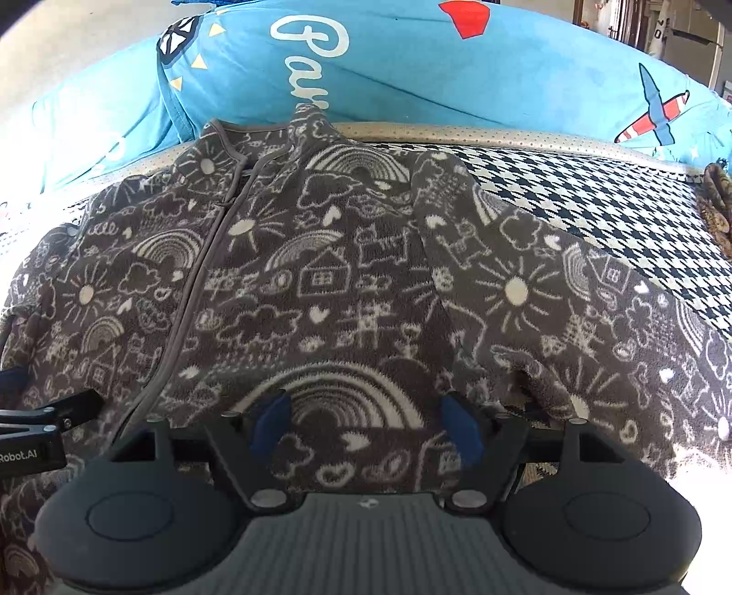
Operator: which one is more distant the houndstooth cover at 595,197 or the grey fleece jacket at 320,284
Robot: the houndstooth cover
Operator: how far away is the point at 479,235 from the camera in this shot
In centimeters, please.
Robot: 20.3 cm
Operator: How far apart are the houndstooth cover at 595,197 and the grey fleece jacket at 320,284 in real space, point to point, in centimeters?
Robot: 26.4 cm
